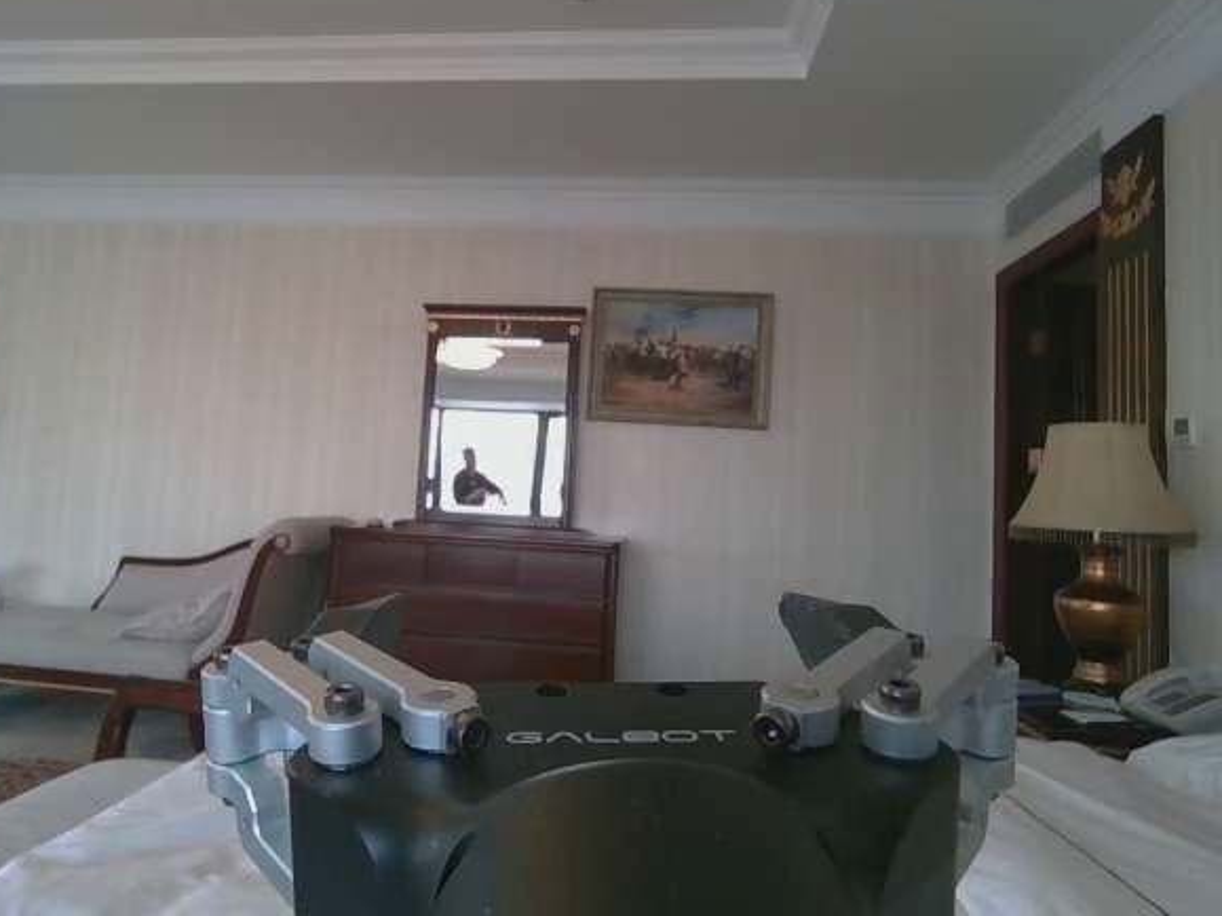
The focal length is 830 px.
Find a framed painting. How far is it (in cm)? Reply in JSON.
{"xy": [678, 355], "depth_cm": 374.9}
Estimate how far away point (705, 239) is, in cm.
379.2
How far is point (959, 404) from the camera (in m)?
3.584
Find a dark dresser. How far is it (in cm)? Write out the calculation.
Pixel: (473, 600)
Opposite edges: (325, 595), (614, 612)
Span in pixels = √((614 - 325)² + (612 - 595)²) = 289 px
Actual span ≈ 115.4 cm
Distance from the camera = focal length · actual span / span in pixels = 830 · 115.4 / 289 = 331.4 cm
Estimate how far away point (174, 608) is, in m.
3.287
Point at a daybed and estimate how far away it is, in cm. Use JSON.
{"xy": [74, 630], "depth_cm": 333.5}
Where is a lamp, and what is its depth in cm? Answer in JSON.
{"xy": [1104, 537], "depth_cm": 220.3}
